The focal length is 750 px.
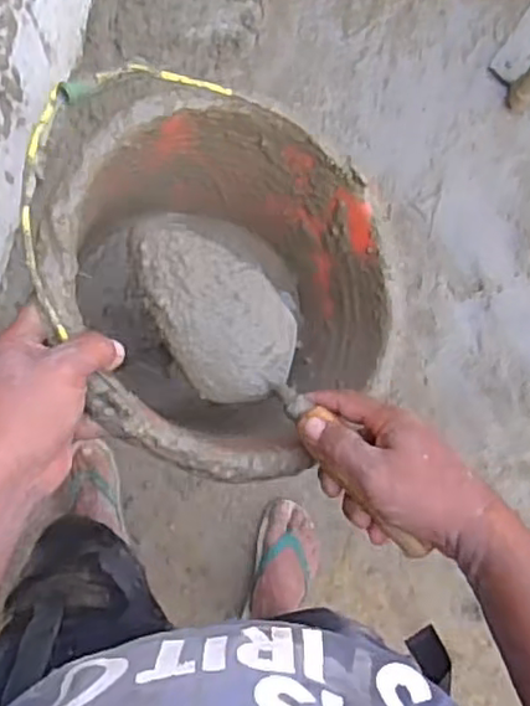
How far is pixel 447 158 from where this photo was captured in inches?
58.82

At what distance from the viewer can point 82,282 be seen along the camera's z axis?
683mm

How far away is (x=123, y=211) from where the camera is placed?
0.676 m

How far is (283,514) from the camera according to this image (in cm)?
137.4

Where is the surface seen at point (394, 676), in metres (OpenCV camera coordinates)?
(0.075, 0.184, 0.444)

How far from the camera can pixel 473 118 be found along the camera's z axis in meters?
1.496

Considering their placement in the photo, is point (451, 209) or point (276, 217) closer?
point (276, 217)

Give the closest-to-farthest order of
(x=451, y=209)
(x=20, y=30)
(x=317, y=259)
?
(x=317, y=259)
(x=20, y=30)
(x=451, y=209)

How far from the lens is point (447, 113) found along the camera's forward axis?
1499mm

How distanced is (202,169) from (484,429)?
0.973 metres

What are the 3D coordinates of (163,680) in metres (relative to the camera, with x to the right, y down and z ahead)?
(-0.049, 0.159, 0.385)

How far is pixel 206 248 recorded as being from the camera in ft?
1.884

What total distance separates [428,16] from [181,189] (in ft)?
3.689

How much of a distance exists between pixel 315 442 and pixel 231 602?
3.049 feet

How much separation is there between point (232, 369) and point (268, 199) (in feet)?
0.550

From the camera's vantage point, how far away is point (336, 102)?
1515 mm

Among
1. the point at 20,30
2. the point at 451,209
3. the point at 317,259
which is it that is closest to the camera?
the point at 317,259

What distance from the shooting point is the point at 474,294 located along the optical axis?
1468 mm

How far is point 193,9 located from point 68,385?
52.29 inches

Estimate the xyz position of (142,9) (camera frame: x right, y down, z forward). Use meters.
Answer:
(-0.254, -0.716, 1.528)

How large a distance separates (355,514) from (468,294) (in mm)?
1026
